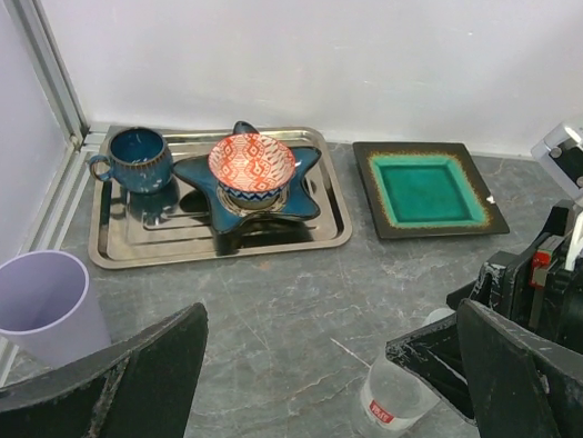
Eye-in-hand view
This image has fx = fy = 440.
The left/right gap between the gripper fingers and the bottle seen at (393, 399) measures two inches to the right.
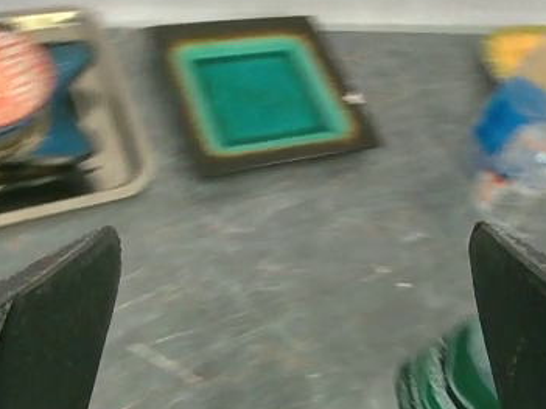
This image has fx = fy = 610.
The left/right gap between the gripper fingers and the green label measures three inches to the right.
